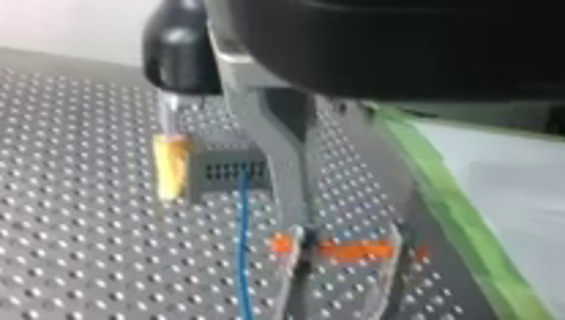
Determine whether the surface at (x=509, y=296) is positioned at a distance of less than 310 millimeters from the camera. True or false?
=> false
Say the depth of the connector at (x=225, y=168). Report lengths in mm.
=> It's 390 millimeters away.
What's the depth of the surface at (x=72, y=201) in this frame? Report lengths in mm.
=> 544 millimeters, roughly.
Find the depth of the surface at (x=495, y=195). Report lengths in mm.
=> It's roughly 700 millimeters from the lens.
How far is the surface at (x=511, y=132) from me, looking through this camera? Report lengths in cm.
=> Maybe 89.0 centimeters.
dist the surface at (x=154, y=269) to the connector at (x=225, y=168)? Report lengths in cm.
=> roughly 12.2 centimeters
